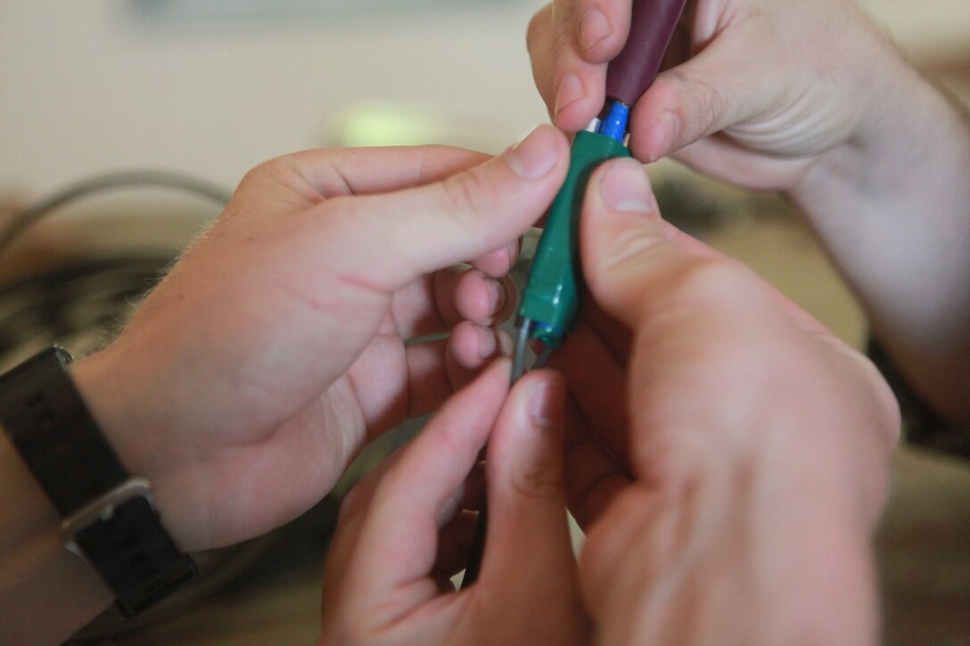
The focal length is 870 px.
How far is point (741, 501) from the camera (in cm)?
16.0
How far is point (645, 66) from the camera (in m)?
0.23
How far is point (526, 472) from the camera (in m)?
0.20
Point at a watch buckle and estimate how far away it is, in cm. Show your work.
Location: (102, 511)
Edge pixels: (61, 539), (146, 480)
Apparent size = √((146 - 61)² + (539 - 480)²) = 103 px
True size ≈ 2.6 cm
Distance = focal length · true size / apparent size = 870 · 2.6 / 103 = 22.0 cm
